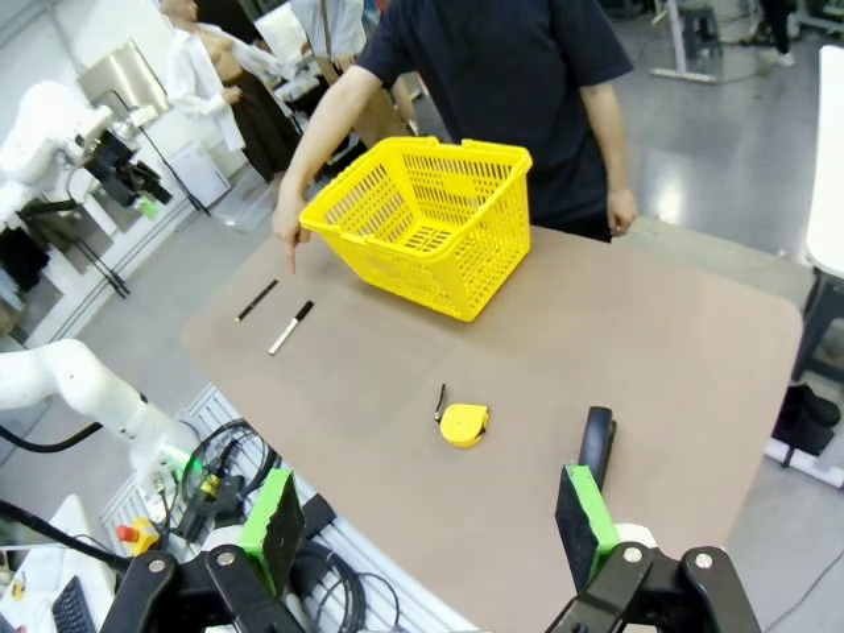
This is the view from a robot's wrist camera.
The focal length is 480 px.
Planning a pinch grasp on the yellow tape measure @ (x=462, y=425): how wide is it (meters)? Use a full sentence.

The width across the yellow tape measure @ (x=462, y=425) works out to 0.062 m.

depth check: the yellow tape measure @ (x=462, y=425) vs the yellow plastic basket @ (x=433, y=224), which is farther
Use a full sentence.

Between the yellow tape measure @ (x=462, y=425) and the yellow plastic basket @ (x=433, y=224), the greater distance from the camera belongs to the yellow plastic basket.

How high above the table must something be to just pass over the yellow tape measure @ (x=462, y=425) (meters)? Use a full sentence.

Measured up from the table, the highest point of the yellow tape measure @ (x=462, y=425) is at 0.024 m.

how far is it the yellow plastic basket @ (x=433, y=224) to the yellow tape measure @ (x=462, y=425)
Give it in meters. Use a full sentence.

Taking depth into account, the yellow plastic basket @ (x=433, y=224) and the yellow tape measure @ (x=462, y=425) are 0.475 m apart.

